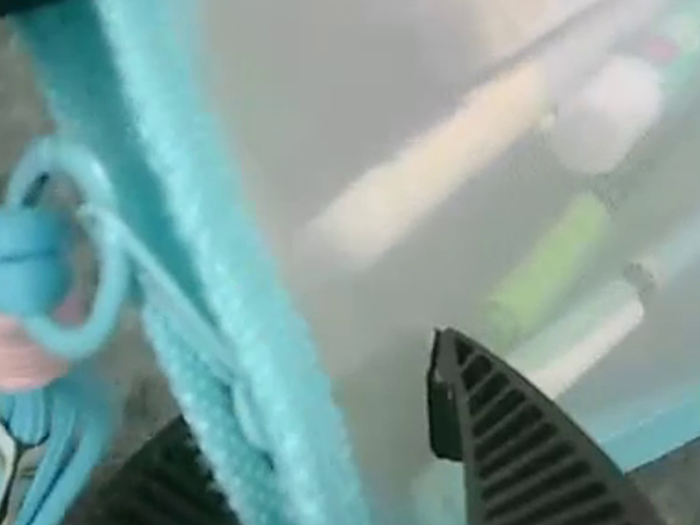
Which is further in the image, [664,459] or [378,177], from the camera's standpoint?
[664,459]

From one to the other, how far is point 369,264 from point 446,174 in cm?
2.9

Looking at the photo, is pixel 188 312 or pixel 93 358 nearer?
pixel 188 312

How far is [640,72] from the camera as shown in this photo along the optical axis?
0.700 ft

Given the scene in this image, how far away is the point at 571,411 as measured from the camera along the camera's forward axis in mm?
204

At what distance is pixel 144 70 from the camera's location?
0.102m

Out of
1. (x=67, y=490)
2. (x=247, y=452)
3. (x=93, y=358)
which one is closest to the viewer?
(x=247, y=452)

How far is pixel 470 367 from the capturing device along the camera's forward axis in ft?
0.405

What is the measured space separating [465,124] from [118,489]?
0.423 ft

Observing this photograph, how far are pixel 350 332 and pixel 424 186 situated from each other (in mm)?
38

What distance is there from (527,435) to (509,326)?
0.093m

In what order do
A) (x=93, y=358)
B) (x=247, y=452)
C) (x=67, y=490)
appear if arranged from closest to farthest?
(x=247, y=452)
(x=67, y=490)
(x=93, y=358)

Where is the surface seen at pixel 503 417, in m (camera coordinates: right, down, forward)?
(0.021, 0.021, 0.112)

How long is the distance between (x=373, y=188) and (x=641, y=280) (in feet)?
0.250

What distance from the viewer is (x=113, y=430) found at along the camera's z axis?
0.198 metres

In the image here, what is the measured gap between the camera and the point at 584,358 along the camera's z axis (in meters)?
0.205

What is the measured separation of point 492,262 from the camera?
0.650ft

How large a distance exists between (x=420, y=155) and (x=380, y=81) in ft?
0.065

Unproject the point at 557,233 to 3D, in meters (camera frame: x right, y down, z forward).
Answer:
(0.052, -0.007, 0.204)

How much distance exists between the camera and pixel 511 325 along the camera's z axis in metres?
0.199

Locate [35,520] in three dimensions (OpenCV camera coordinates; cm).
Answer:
(-6.0, 4.9, 17.0)

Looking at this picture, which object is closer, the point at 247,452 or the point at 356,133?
the point at 247,452

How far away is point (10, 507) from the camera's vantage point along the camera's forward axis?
0.171 metres
